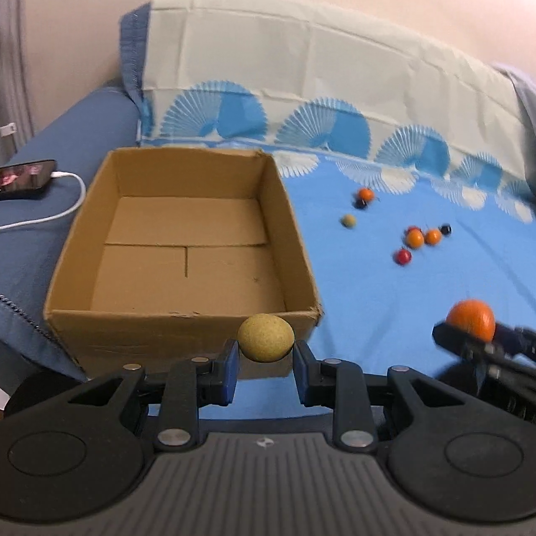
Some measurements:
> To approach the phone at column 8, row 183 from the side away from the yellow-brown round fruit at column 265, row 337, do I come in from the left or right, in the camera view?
left
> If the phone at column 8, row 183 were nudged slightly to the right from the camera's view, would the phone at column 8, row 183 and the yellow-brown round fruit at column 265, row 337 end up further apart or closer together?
closer together
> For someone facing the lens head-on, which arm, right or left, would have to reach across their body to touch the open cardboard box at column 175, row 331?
left
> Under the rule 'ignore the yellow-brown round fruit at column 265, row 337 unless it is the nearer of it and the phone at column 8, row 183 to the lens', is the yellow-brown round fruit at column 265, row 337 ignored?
no
